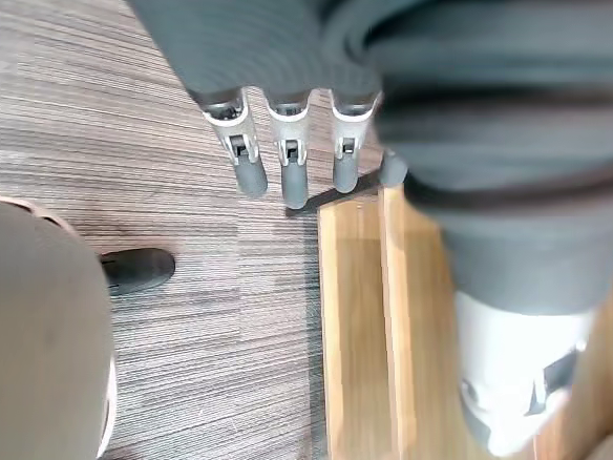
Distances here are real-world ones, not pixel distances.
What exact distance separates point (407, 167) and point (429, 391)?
417 millimetres

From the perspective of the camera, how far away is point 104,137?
1.681 feet

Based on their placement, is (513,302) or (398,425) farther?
(398,425)

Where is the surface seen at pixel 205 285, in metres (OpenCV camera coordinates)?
(-0.181, 0.099, 0.564)

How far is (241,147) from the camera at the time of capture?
144mm

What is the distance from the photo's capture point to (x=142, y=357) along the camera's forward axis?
0.506 metres

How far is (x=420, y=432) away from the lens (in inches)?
15.48

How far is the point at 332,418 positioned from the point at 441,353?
0.274m

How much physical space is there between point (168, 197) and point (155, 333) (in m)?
0.228

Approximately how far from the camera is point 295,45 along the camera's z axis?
0.068 metres

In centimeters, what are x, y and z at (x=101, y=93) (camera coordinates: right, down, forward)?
(-32.5, -21.5, 51.6)

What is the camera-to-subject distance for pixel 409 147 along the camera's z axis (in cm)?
6.1

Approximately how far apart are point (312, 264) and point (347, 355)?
20.0cm

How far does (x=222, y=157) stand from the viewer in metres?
0.600

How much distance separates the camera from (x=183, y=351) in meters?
0.536

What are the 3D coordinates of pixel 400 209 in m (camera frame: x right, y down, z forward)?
(0.127, -0.028, 0.424)

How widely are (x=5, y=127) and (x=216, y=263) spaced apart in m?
0.354

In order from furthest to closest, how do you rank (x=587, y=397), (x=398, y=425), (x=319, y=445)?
1. (x=319, y=445)
2. (x=398, y=425)
3. (x=587, y=397)

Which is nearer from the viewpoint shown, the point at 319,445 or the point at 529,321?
the point at 529,321

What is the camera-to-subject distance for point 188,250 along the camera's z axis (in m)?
0.556

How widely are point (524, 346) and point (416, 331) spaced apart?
0.371 metres

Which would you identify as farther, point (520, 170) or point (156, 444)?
point (156, 444)

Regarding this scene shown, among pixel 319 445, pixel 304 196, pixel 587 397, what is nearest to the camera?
pixel 304 196
